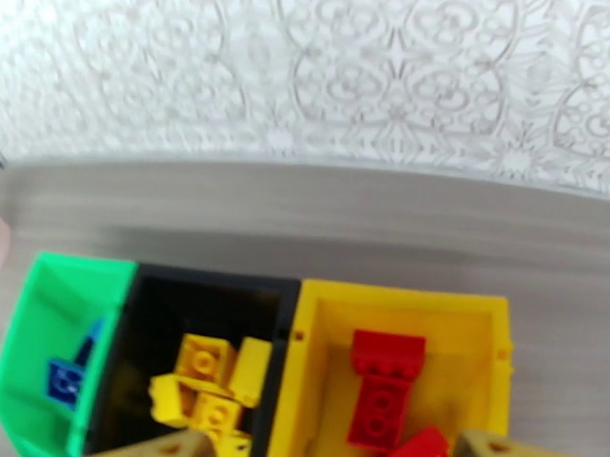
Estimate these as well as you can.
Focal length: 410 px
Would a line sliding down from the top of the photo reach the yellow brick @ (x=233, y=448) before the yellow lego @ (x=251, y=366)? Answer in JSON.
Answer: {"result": "no"}
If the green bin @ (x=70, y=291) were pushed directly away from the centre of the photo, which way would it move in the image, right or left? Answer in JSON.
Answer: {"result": "left"}
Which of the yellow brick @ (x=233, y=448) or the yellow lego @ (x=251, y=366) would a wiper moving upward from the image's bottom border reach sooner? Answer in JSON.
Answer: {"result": "the yellow brick"}
